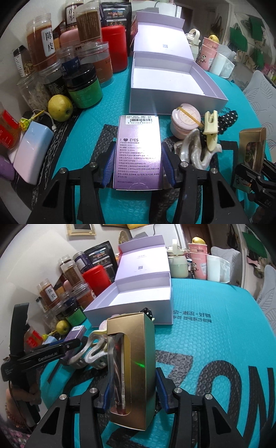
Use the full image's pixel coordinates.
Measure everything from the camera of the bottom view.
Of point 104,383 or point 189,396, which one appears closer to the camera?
point 189,396

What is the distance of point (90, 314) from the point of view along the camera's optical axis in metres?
0.25

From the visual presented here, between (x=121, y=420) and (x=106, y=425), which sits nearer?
(x=121, y=420)

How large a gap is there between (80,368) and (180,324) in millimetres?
221

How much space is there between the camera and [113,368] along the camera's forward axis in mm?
92

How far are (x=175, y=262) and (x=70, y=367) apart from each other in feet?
1.69

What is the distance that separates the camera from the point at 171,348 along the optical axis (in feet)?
0.57

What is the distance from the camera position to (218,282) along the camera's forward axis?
28.5 centimetres

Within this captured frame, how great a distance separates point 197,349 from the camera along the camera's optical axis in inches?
6.18

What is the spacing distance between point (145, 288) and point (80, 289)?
0.24m

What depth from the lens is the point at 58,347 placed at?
0.13 m

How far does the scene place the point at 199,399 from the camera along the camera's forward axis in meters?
0.07

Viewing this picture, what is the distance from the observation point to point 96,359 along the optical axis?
0.533 ft

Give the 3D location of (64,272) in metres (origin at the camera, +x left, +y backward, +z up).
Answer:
(0.268, -0.266, 0.257)

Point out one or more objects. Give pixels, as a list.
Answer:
- gold window box (138, 361)

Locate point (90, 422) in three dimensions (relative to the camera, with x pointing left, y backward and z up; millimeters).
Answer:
(27, -44, -47)

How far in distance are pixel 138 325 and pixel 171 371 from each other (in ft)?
0.32
